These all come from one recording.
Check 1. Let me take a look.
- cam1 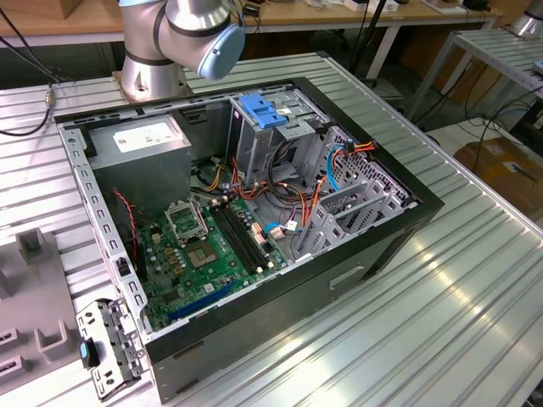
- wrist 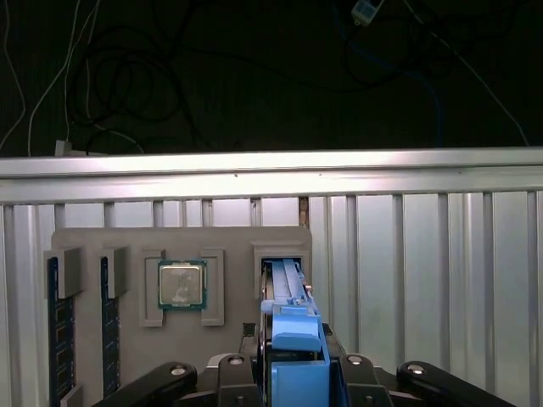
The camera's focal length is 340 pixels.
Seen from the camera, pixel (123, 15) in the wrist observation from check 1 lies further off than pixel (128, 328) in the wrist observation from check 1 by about 81.3 centimeters.
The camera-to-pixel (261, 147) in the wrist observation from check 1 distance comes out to 110.5 centimeters.
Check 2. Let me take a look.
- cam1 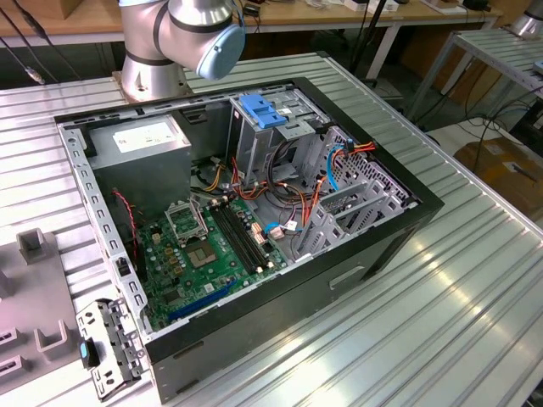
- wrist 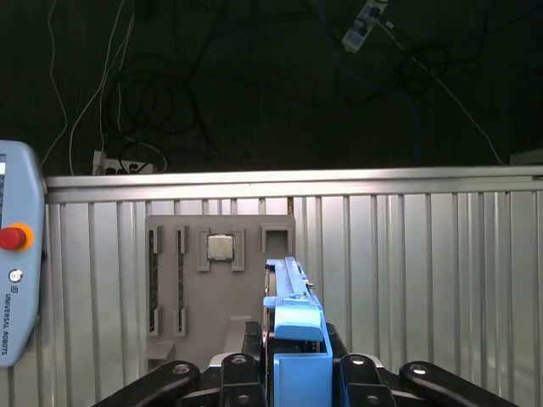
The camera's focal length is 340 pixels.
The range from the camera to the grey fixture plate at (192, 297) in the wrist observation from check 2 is 46.1 centimeters.
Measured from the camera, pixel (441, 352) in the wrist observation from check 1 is 28.8 centimeters away.
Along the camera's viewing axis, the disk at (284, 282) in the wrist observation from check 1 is 18.3 centimeters out.
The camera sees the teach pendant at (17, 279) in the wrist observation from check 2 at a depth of 42.7 centimeters.
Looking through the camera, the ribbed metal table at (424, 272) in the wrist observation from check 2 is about 48.2 centimeters away.
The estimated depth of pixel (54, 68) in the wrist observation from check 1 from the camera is 108.2 centimeters.
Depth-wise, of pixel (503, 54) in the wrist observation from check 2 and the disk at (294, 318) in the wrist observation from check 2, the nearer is the disk at (294, 318) in the wrist observation from check 2.
